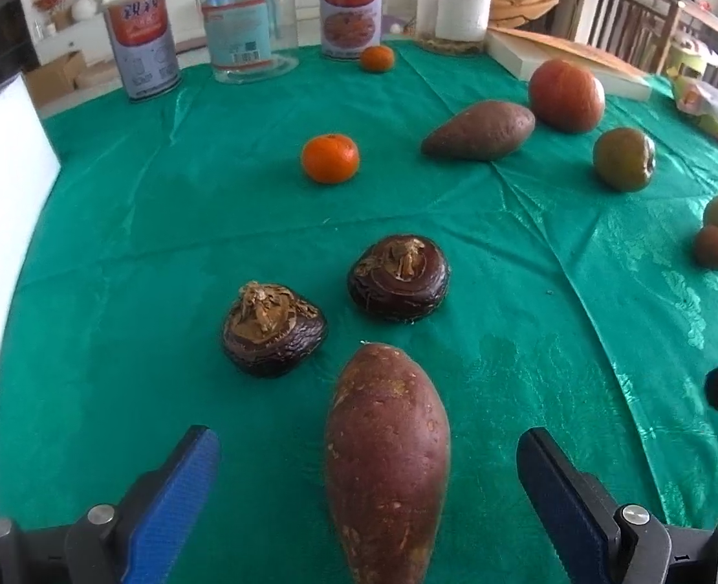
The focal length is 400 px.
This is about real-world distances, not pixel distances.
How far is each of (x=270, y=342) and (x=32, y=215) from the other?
23.6cm

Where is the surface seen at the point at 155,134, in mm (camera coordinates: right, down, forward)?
(-167, -132, 280)

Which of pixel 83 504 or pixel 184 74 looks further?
pixel 184 74

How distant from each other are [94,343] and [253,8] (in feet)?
0.97

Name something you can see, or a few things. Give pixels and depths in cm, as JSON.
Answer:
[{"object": "green-clothed bench", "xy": [567, 293], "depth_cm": 18.2}]

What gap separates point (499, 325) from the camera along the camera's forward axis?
170mm

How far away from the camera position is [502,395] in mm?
150

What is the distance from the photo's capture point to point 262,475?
0.433ft

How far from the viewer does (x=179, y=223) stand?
21.2 centimetres

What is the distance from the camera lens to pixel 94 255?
20.0 cm

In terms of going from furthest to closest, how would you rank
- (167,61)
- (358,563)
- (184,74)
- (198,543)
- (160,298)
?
(184,74) > (167,61) > (160,298) > (198,543) > (358,563)

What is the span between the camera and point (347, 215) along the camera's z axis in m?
0.21

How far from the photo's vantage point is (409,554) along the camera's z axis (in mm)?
92

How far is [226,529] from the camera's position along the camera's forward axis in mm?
119

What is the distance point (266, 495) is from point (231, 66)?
1.161 feet

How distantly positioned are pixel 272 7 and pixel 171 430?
342 millimetres

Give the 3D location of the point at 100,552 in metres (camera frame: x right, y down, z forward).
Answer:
(-0.051, 0.049, 0.053)

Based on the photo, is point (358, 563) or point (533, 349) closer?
point (358, 563)
